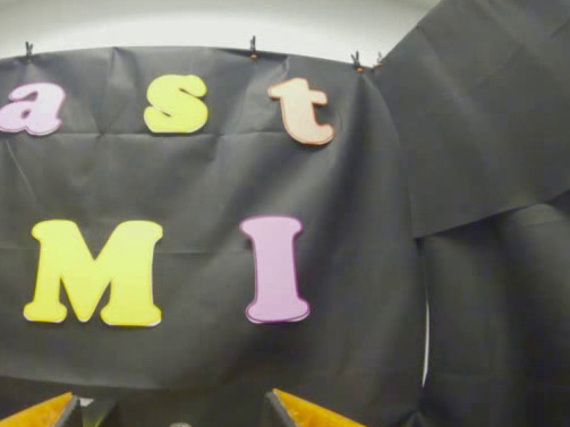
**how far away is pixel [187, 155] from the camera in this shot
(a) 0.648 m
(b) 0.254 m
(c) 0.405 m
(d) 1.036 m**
d

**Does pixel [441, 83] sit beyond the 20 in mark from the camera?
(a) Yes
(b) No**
a

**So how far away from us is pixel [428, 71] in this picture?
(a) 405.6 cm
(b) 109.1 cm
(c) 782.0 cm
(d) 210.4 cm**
b

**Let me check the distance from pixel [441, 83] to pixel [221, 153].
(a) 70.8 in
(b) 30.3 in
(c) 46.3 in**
b

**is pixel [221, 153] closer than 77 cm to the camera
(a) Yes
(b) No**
b

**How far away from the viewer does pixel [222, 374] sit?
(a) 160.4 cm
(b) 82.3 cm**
b

